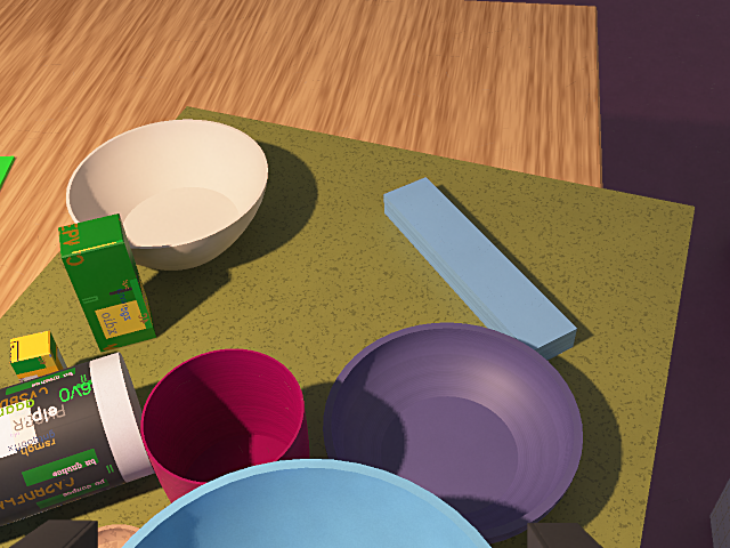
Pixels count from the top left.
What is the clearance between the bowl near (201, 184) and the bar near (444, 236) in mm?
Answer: 81
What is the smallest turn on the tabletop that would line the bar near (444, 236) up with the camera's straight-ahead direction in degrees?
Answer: 27
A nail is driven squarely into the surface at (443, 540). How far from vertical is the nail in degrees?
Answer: 74
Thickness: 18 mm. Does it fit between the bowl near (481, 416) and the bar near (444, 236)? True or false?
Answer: false
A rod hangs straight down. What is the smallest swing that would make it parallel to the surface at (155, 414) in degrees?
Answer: 0
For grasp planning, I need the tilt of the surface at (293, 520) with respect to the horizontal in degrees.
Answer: 66
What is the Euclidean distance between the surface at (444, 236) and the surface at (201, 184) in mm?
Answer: 186
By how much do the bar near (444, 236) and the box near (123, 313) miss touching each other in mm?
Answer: 173
